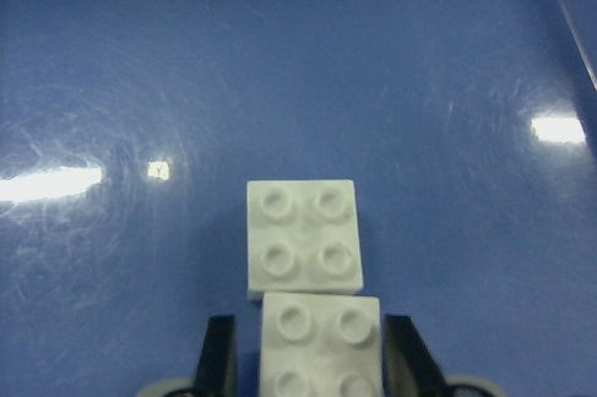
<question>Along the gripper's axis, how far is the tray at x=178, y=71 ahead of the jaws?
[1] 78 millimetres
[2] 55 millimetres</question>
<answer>2</answer>
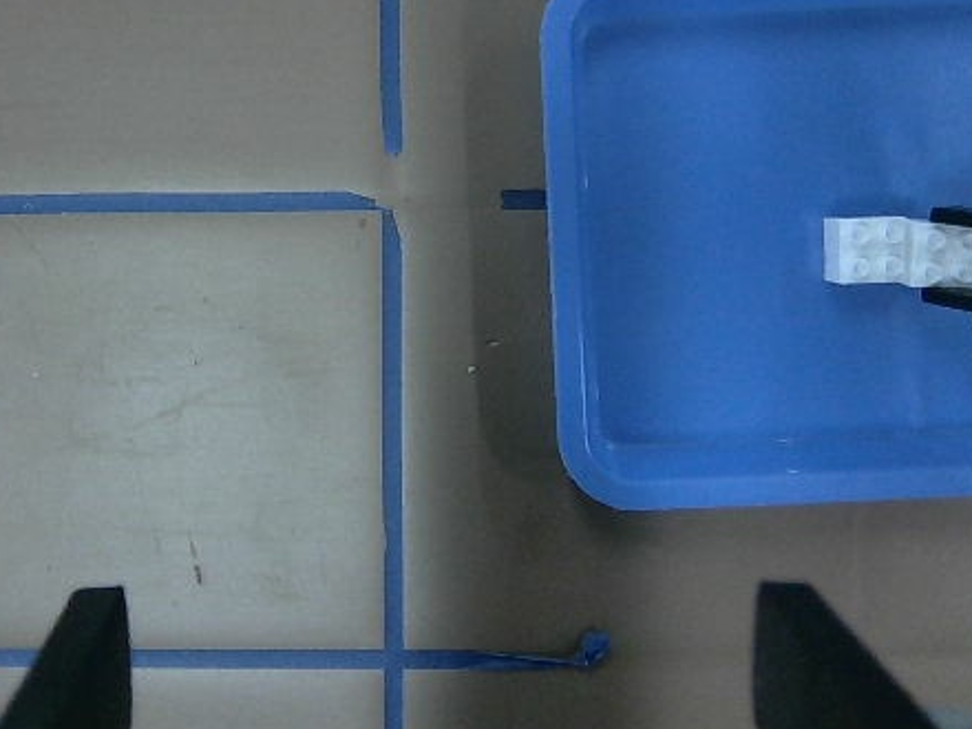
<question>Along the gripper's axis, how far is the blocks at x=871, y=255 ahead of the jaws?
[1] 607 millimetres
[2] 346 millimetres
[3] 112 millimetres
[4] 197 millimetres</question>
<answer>2</answer>
